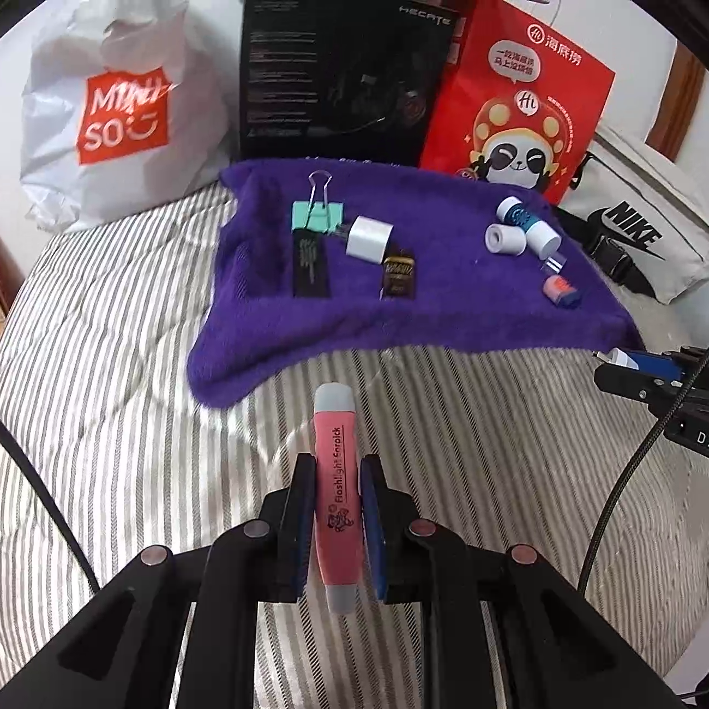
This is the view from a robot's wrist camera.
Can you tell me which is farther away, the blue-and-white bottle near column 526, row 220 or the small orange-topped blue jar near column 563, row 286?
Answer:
the blue-and-white bottle
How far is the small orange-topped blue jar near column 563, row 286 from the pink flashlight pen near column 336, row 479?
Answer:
around 27.1 cm
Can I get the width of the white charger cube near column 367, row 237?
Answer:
around 2.9 cm
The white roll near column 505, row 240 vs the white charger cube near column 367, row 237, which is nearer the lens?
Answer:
the white charger cube
